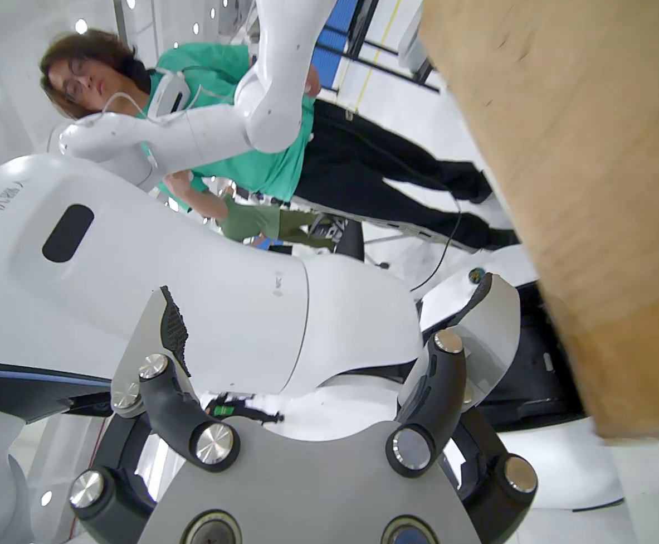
Out of the point at (x=259, y=325) and the point at (x=370, y=310), the one further from the camera is the point at (x=370, y=310).
Taking the point at (x=400, y=319) as the reference, the point at (x=73, y=451) is farther away by 297 cm.
The point at (x=175, y=504) lies at roughly 5 cm from the camera.
In camera coordinates, the point at (x=146, y=405) has a depth of 7 cm.
The point at (x=140, y=498) lies at roughly 6 cm from the camera.
In the real scene, the point at (x=175, y=504) and the point at (x=73, y=451) are separated by 538 cm, point to point.
The distance of the point at (x=259, y=325) from the point at (x=140, y=498) is about 27 cm.
